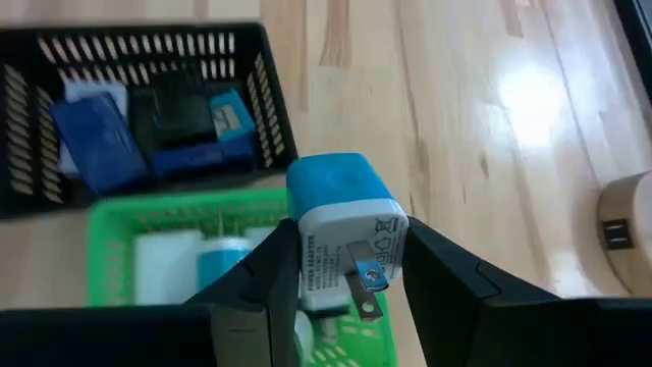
Operator: farther from camera: pixel (243,278) or pixel (332,244)?
Robot: pixel (332,244)
Operator: Compare the depth of pixel (147,62) and pixel (367,185); which is closer to the camera?
Robot: pixel (367,185)
Operator: Quick sanity check: pixel (370,49) more than 430 mm out from the camera? Return a boolean.
Robot: false
Operator: Need depth of pixel (107,307) from the camera.
Robot: 35 mm
Operator: Estimate the camera's range to pixel (163,67).
Robot: 234 mm
Operator: How much is the distance from pixel (243,278) to pixel (107,307)?
Robot: 33 mm
